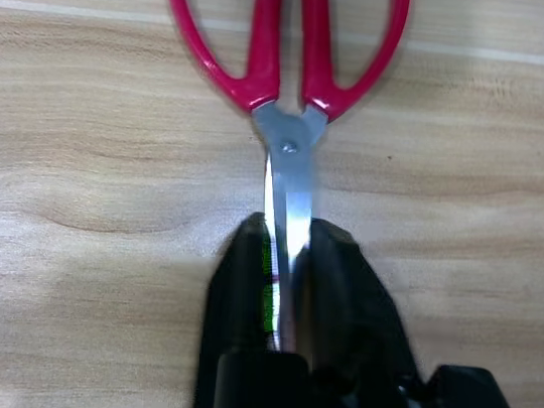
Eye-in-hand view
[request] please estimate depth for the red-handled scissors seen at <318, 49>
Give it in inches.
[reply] 5.3 in
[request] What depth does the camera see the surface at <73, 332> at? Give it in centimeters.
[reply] 10.5 cm
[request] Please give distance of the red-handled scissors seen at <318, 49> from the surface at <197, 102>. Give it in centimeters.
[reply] 4.4 cm
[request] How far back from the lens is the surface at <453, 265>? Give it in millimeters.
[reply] 126 mm
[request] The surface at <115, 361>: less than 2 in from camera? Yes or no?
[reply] no
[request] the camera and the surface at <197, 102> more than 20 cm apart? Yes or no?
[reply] no
